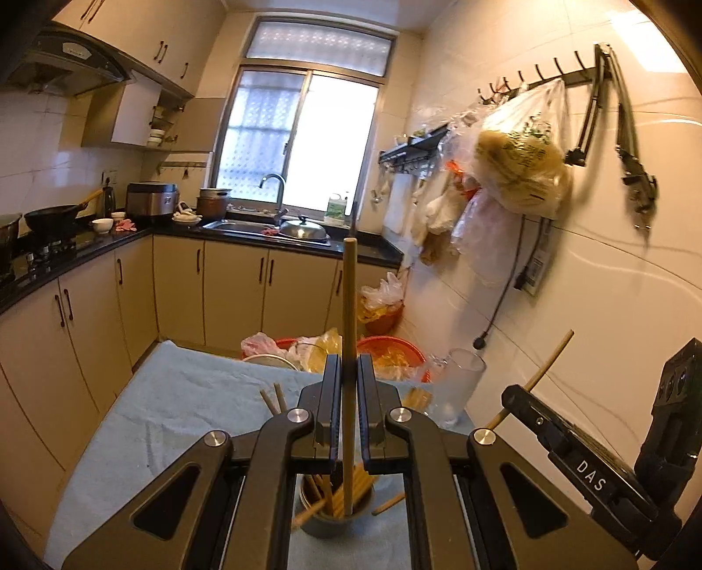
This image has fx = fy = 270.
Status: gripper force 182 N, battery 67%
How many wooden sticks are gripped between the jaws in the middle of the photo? One stick is gripped between the jaws.
distance camera the point at (207,393) ~42.5 centimetres
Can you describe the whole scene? This is a kitchen with beige cabinets, a dark countertop and a sink beneath a bright window. Plastic bags hang from hooks on the tiled wall to the right. In the foreground, a dark gripper works over a table covered with a light blue cloth.
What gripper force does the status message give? 182 N
Along the viewing direction, how far away is the holder located at (336,511)? ~20.9 centimetres
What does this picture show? A gripper holds a wooden stick upright over a cup of similar sticks on a cloth-covered table in a kitchen.
